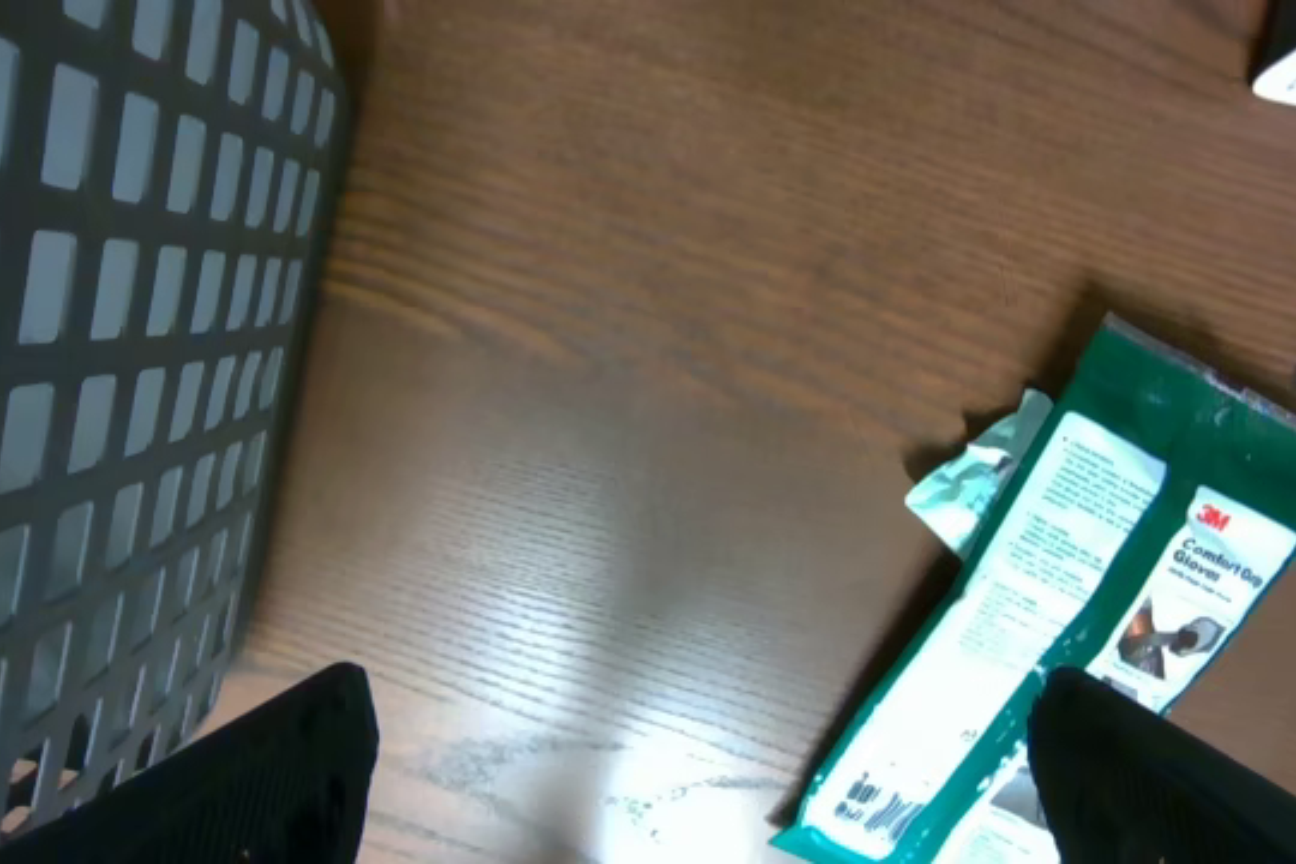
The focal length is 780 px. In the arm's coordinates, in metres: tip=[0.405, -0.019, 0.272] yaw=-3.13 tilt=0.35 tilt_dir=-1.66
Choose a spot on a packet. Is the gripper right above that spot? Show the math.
Packet: at (1162, 505)
Where the gripper would land: (672, 438)
Error right in the image ~ 0.215 m
Error up in the image ~ -0.023 m
Image right, in the arm's axes = (cos(yaw), sin(yaw)) = (cos(-3.13), sin(-3.13)) = (-1.000, -0.012)
Image up, in the arm's axes = (-sin(yaw), cos(yaw)) = (0.012, -1.000)
Move = error right * image right + error up * image up = 0.215 * (-1.000, -0.012) + (-0.023) * (0.012, -1.000) = (-0.215, 0.020) m
Target = tip + move = (0.405, -0.019) + (-0.215, 0.020) = (0.190, 0.001) m
Distance to move = sqrt((-0.215)**2 + 0.020**2) = 0.216 m
Lined up (within 0.02 m)? 0.216 >= 0.02, so no
